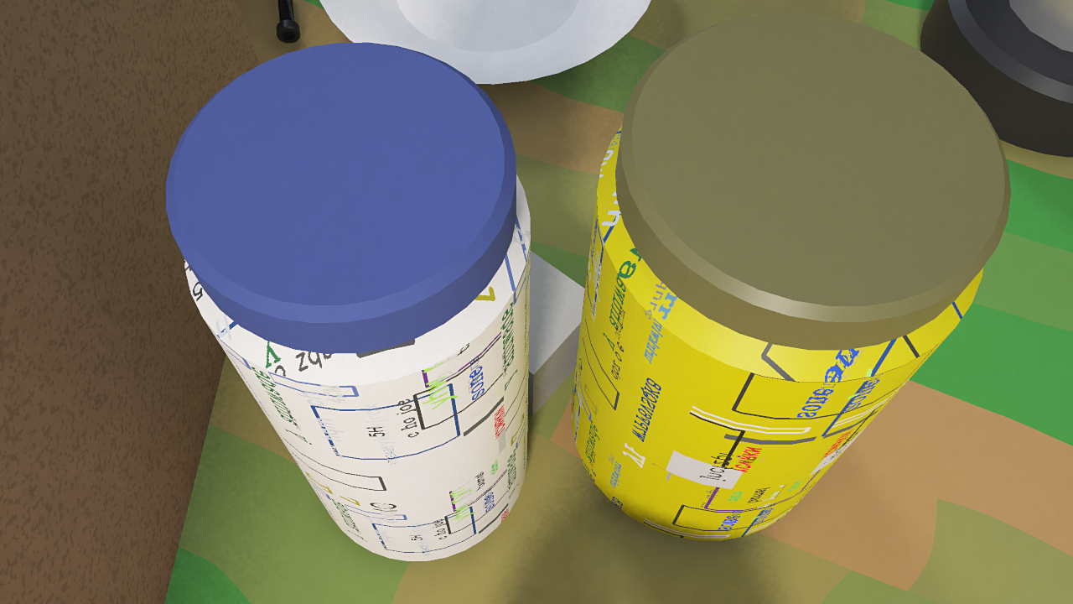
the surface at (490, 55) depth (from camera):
14.3 inches.
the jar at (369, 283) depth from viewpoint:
5.7 inches.
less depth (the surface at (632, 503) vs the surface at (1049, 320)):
The surface at (632, 503).
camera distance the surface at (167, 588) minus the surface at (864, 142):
3.7 inches.
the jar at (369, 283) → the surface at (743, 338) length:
2.8 inches.
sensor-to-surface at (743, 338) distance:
6.7 inches.
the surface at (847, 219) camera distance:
6.5 inches.
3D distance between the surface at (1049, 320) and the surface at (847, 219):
7.7 inches.
